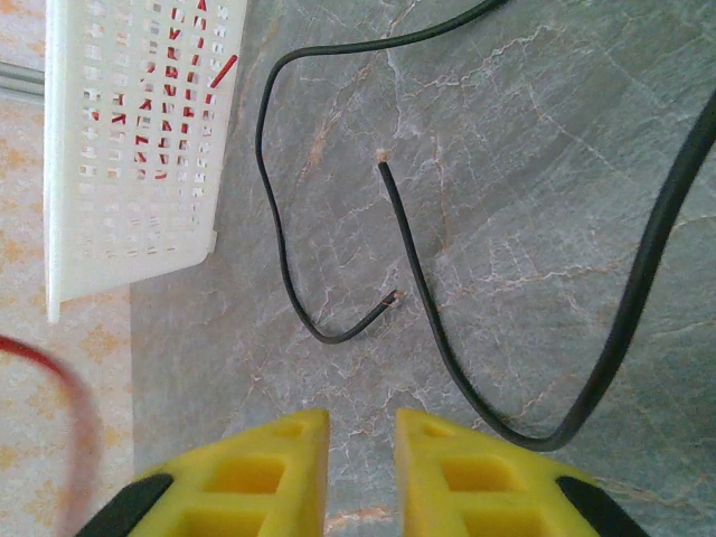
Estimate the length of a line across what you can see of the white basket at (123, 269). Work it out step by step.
Physical size ~ 10.7 cm
Edge pixels: (44, 161), (222, 161)
Apparent size = 222 - 44 = 178 px
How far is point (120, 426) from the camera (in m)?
0.672
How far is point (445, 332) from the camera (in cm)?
15.0
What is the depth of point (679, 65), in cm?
9.6
